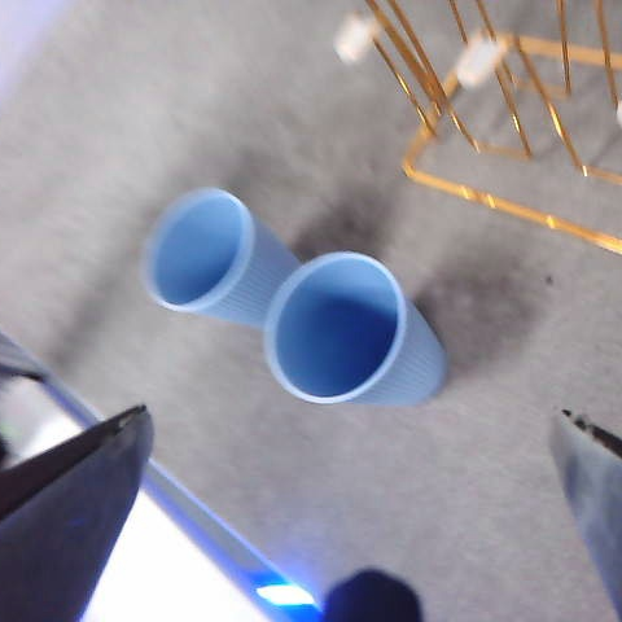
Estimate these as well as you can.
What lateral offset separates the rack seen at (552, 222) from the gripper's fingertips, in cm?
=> right 12.4 cm
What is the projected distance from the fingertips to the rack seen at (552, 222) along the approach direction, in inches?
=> roughly 10.3 in
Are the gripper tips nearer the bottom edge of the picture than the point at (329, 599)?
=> no
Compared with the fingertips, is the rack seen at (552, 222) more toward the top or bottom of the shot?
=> top
